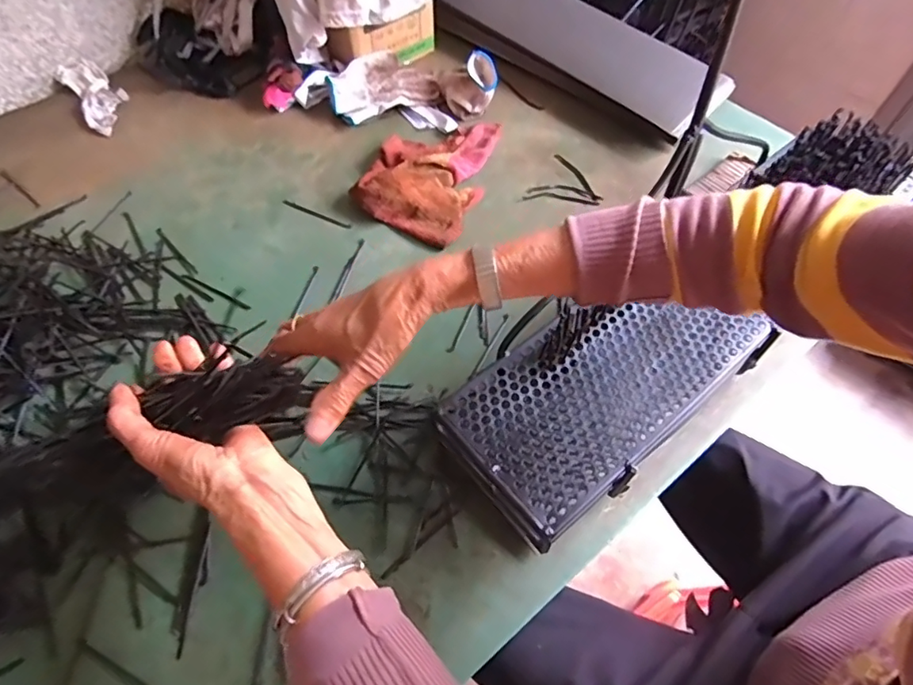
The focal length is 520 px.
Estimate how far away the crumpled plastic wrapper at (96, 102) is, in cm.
83.0
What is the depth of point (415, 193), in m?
0.72
